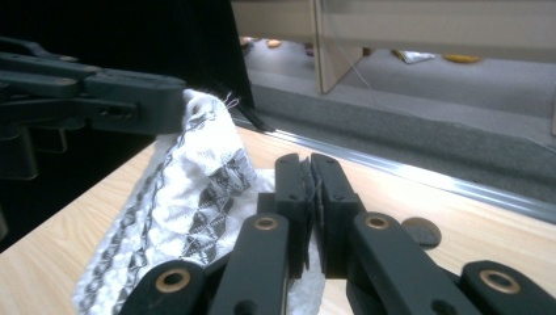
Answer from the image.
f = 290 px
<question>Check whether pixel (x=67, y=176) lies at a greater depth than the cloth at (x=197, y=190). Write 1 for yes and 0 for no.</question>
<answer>1</answer>
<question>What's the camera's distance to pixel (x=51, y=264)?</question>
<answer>43.0 centimeters</answer>
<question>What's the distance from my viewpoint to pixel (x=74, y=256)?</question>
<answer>43.4 centimeters</answer>
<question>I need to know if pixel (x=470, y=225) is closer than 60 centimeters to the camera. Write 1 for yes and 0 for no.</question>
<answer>1</answer>
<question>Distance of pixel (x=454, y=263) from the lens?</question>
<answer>33.1 centimeters</answer>
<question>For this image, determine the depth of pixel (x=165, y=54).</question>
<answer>130.5 centimeters</answer>
